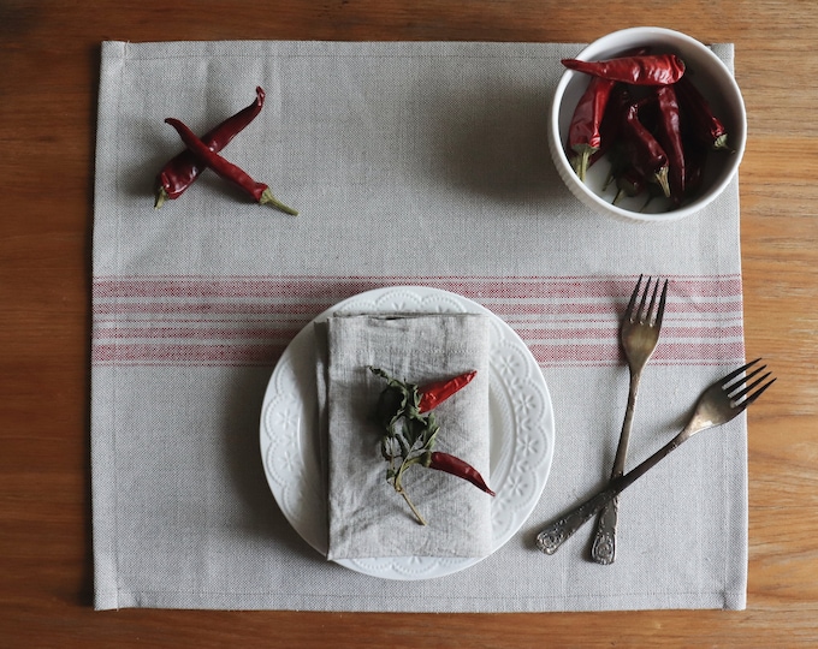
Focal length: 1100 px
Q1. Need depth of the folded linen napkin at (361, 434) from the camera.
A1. approx. 69.9 centimeters

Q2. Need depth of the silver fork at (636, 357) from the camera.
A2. approx. 73.3 centimeters

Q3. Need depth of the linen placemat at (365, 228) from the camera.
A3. approx. 74.2 centimeters

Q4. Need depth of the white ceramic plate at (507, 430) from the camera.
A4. approx. 70.9 centimeters

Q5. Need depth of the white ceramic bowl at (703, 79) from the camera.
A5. approx. 70.2 centimeters

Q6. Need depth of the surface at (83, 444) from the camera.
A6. approx. 74.5 centimeters

